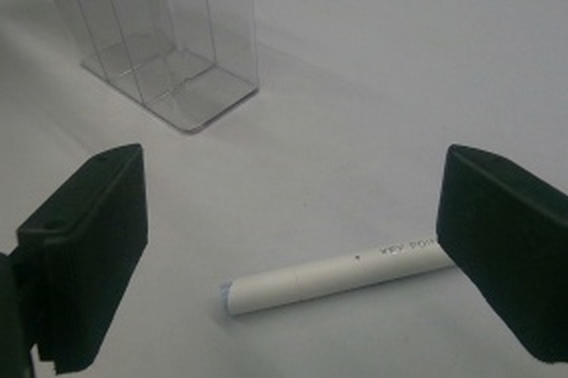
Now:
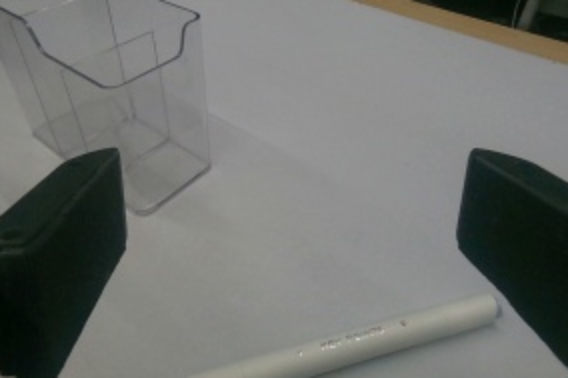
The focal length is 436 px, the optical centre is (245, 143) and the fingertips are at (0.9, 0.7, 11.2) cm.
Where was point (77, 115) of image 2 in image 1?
[126, 44]
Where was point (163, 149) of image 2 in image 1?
[209, 73]
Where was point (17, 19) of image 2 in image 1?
out of view
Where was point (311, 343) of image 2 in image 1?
[368, 249]
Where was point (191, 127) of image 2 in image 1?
[238, 54]
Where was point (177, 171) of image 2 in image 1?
[223, 93]
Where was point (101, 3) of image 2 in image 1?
out of view
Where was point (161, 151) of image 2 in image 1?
[207, 75]
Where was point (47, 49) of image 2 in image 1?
out of view
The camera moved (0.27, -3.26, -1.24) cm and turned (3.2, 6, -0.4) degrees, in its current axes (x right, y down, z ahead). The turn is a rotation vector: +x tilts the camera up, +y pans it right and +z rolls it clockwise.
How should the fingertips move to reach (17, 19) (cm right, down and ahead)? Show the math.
In image 1: out of view, so can't triangulate
Depth by eye ≈ 21.7 cm
Right of the camera ≈ -11.5 cm
Down from the camera ≈ -6.3 cm
Offset = (right, down, depth) - fingertips = (-11.5, -6.3, 21.7) - (0.9, 0.7, 11.2) = (-12.4, -7.0, 10.5) cm
If I closed now, would that point be between the fingertips? no
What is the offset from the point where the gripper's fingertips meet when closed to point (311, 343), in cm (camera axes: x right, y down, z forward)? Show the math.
In image 1: (368, 249)
Lens distortion: small
Corrected for the turn = (368, 249) rotated by (-3.2, -6, 0.4) degrees = (321, 273)
Disparity in y = 273 - 343 = -70 px
Pixels from centre = 273 - 143 = 130 px
Depth = (focal length × move down - pixels from centre × move ahead) / disparity = (436 × (-3.26) - 130 × (-1.24)) / (-70) = (-1421.36 - (-161.2)) / (-70) = -1260.16 / (-70) = 18.0 cm
Right of the camera = (x - centre x) × depth / focal length = (311 - 245) × 18.0 / 436 = 2.7 cm
Down from the camera = (y - centre y) × depth / focal length = (343 - 143) × 18.0 / 436 = 8.3 cm
Offset = (right, down, depth) - fingertips = (2.7, 8.3, 18.0) - (0.9, 0.7, 11.2) = (1.8, 7.6, 6.8) cm
If I closed now, would that point be between the fingertips? no
